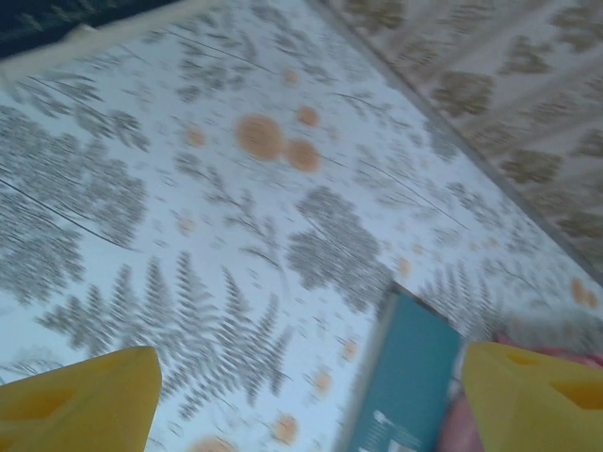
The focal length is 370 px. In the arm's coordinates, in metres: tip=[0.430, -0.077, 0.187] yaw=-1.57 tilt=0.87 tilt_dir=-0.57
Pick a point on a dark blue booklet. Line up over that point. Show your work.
Dark blue booklet: at (57, 14)
Where the gripper would land: (168, 337)
Gap right in the picture ≈ -0.084 m
Gap up in the picture ≈ 0.192 m
Picture right, in the arm's axes = (cos(yaw), sin(yaw)) = (cos(-1.57), sin(-1.57)) = (0.001, -1.000)
Picture up, in the arm's axes = (-sin(yaw), cos(yaw)) = (1.000, 0.001)
Move = gap right * picture right + gap up * picture up = -0.084 * (0.001, -1.000) + 0.192 * (1.000, 0.001) = (0.192, 0.084) m
New position = tip + move = (0.430, -0.077) + (0.192, 0.084) = (0.622, 0.007) m
Distance to move = sqrt(0.192^2 + 0.084^2) = 0.210 m
Lined up to begin with (within 0.02 m)? 0.210 >= 0.02, so no
